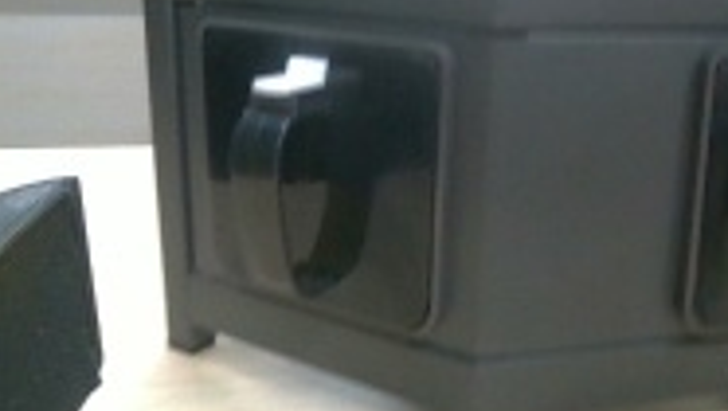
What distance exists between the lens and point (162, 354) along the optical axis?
26.5 cm

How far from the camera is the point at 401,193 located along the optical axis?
0.659ft

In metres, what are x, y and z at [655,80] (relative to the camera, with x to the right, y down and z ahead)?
(0.068, -0.029, 0.193)

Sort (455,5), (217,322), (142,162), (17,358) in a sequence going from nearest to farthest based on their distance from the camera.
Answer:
(17,358) < (455,5) < (217,322) < (142,162)

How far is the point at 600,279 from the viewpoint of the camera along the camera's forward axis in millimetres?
207

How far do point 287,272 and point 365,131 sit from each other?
0.124 feet

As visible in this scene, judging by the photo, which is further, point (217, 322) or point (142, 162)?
point (142, 162)

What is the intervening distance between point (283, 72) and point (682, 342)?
0.124 meters

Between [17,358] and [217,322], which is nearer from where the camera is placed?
[17,358]

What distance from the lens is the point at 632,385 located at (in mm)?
218

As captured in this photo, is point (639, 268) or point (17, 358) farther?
point (639, 268)

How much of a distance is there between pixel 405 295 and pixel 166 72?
91 mm

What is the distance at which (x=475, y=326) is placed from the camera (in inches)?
7.95

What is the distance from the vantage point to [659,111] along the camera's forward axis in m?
0.196

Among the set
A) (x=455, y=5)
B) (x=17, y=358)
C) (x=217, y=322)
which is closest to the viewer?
(x=17, y=358)

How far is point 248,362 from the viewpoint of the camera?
0.262 metres

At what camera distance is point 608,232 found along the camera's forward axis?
0.203 metres

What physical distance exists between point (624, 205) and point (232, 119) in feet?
0.331

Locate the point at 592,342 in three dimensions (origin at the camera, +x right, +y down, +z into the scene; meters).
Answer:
(0.058, 0.034, 0.212)

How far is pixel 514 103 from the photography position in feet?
0.610

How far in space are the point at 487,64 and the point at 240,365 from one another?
0.127 m

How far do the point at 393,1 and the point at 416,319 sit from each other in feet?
0.249

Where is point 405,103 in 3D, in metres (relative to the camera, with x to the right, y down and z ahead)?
(0.010, -0.023, 0.194)
